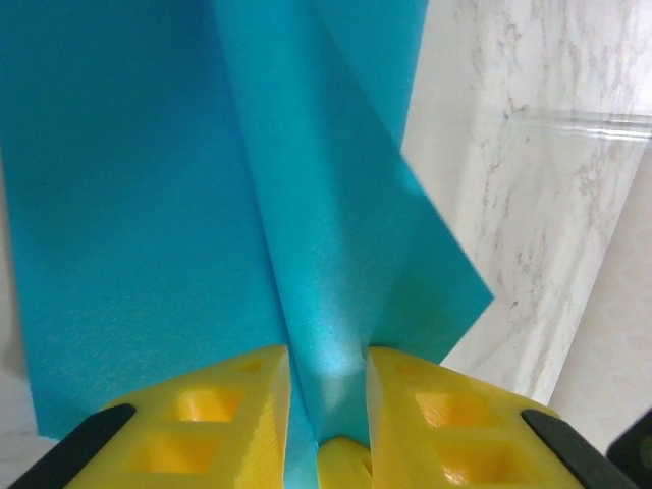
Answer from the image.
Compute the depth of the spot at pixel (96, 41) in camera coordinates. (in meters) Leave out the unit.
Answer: 0.062
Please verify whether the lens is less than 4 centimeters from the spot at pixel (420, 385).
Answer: Nope
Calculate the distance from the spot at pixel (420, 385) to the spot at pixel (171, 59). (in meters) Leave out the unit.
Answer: 0.073
